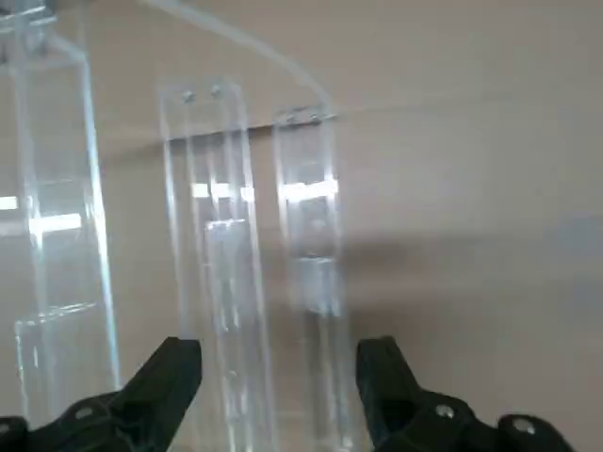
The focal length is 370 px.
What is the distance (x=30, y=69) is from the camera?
0.358 metres

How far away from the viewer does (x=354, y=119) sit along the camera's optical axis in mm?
314

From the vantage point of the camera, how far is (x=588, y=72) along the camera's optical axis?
0.285 metres

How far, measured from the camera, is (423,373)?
0.314 m

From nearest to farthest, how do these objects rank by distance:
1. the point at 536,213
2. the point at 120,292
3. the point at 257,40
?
the point at 536,213 < the point at 257,40 < the point at 120,292

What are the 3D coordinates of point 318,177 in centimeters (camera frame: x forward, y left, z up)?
(32.0, -1.3, 4.6)

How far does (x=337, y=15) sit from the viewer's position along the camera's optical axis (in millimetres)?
312

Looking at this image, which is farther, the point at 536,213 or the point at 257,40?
the point at 257,40

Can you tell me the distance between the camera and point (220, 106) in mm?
330

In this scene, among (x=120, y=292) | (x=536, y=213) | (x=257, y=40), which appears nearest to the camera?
(x=536, y=213)

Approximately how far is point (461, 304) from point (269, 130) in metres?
0.224

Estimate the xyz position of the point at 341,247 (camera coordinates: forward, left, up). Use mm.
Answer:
(321, -33, -15)

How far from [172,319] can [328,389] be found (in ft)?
0.522

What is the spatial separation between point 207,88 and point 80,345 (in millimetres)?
282

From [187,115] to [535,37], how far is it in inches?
11.85

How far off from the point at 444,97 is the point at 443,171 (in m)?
0.062

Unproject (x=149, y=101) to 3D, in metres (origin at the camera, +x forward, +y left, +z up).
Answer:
(0.341, 0.146, 0.121)

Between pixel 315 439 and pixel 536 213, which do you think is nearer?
pixel 536 213

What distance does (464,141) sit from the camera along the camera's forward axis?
0.988ft

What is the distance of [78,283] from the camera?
1.179 feet

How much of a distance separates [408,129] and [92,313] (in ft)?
1.133

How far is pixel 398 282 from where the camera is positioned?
1.031ft
